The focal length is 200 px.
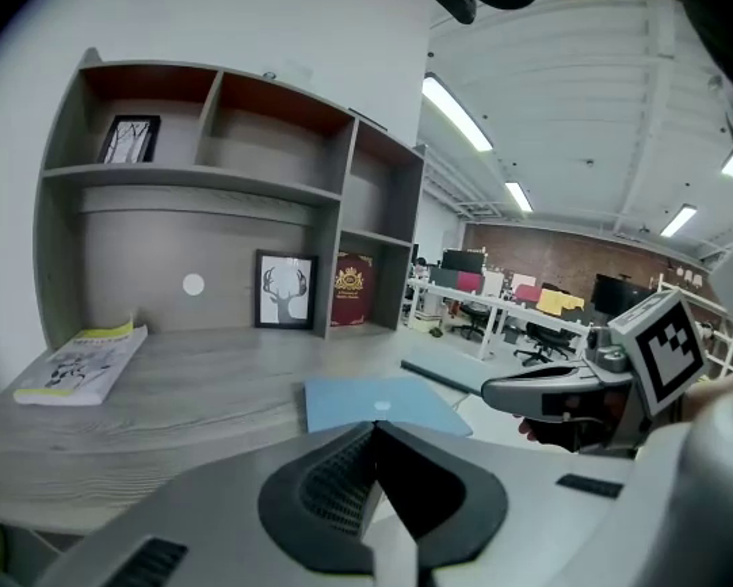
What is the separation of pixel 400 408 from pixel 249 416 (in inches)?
8.07

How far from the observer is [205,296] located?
422 mm

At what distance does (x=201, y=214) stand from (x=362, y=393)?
1.658ft

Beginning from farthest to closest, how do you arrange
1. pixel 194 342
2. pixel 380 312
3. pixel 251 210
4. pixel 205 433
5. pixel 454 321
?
pixel 454 321 → pixel 380 312 → pixel 251 210 → pixel 194 342 → pixel 205 433

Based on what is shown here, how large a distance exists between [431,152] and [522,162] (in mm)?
1362

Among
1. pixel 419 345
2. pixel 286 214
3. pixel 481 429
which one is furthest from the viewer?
pixel 481 429

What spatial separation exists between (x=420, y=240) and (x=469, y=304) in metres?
1.907

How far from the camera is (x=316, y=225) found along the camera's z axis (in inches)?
21.42

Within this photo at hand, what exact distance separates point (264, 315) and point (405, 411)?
0.419 metres

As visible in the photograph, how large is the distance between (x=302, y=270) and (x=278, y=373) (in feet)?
0.911

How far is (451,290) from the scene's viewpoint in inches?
100.37

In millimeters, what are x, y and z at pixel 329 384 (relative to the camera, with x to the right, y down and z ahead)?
(-59, 145, 305)

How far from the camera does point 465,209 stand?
4.539 m

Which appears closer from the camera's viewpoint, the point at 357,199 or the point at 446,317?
the point at 357,199

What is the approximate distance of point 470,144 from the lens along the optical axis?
2413mm

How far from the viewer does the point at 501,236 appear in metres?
4.360

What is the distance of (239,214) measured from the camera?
1.409 feet

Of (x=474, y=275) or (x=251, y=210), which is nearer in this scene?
(x=251, y=210)

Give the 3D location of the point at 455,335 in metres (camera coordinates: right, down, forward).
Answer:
(1.479, 0.674, 3.170)

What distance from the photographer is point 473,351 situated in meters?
2.533

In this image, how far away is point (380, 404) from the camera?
0.269m

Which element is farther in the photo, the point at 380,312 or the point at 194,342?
the point at 380,312

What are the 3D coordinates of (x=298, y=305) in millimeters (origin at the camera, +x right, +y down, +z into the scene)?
(-179, 30, 527)
